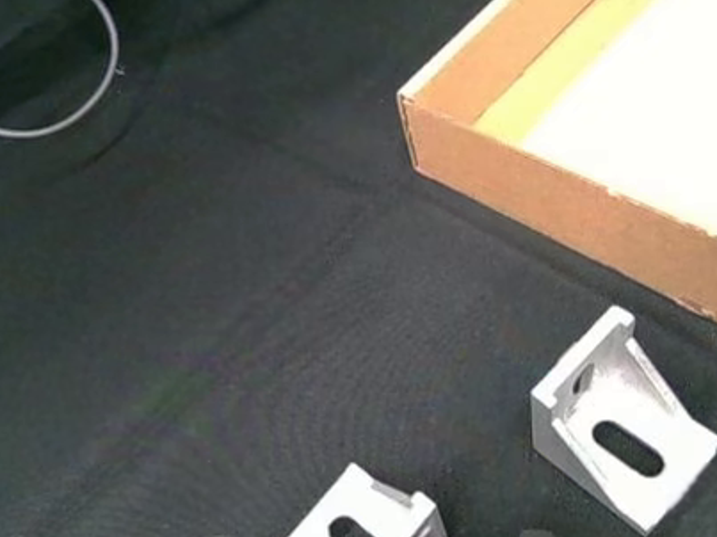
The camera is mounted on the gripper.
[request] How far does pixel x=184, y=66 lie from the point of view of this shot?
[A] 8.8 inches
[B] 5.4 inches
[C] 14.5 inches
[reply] [C] 14.5 inches
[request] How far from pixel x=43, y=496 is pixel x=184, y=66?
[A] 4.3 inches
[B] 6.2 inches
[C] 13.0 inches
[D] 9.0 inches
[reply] [D] 9.0 inches
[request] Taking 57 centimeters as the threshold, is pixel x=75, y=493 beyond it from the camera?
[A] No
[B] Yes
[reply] [A] No
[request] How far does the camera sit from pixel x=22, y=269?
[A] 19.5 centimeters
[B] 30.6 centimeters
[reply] [B] 30.6 centimeters
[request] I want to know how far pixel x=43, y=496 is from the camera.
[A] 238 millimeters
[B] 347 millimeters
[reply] [A] 238 millimeters
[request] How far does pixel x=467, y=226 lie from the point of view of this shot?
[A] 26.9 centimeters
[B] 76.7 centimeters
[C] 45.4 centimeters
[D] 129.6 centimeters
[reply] [A] 26.9 centimeters
